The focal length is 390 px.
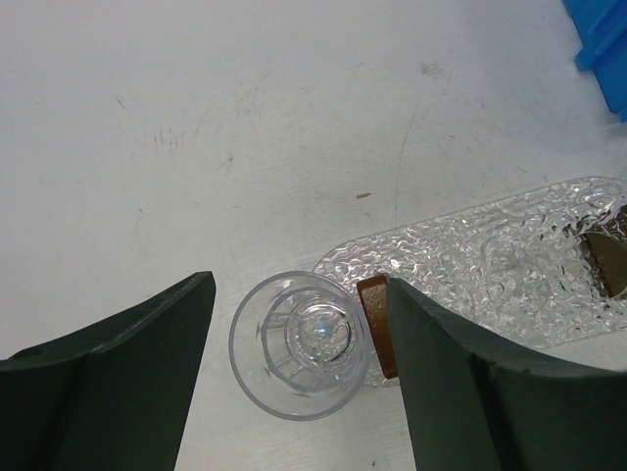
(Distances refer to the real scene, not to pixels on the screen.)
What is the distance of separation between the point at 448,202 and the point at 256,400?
21.1 cm

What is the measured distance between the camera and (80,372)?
6.7cm

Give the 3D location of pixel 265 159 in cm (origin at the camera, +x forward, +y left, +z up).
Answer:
(34.3, 4.0, 7.1)

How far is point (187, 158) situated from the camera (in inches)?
13.92

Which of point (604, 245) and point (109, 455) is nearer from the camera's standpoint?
point (109, 455)

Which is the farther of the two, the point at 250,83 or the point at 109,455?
the point at 250,83

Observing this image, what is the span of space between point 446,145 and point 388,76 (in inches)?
3.24

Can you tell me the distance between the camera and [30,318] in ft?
1.140

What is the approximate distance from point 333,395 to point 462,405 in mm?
155

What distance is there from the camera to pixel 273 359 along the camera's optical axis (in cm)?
25.2

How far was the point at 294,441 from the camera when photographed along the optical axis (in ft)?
0.976

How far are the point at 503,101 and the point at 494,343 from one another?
0.303 m

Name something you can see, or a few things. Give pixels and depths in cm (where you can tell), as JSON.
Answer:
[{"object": "tray", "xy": [490, 266], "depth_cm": 29.8}, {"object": "clear cup", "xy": [302, 343]}]

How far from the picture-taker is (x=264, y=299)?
0.229m

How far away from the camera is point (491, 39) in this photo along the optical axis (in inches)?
13.14

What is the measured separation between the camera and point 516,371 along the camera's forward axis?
0.199ft

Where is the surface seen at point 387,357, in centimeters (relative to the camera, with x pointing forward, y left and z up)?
(22.0, -4.4, -6.7)

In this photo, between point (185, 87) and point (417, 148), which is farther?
point (185, 87)
